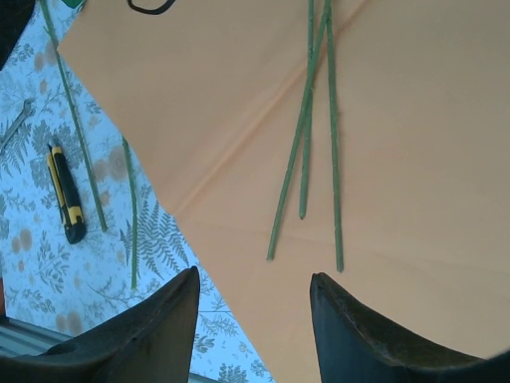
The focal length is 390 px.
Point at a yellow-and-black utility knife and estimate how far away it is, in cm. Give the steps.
Pixel: (73, 220)
Opposite edges: (54, 143), (78, 241)
Span in pixels = sqrt((78 - 54)**2 + (241 - 143)**2) = 101 px
True span ~ 15.1 cm
Distance = focal length * true span / span in pixels = 390 * 15.1 / 101 = 58.3 cm
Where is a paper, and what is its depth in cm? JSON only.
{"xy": [456, 88], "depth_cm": 28.2}
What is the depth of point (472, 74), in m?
0.276
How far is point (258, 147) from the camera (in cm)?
38.1
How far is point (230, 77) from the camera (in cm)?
39.2
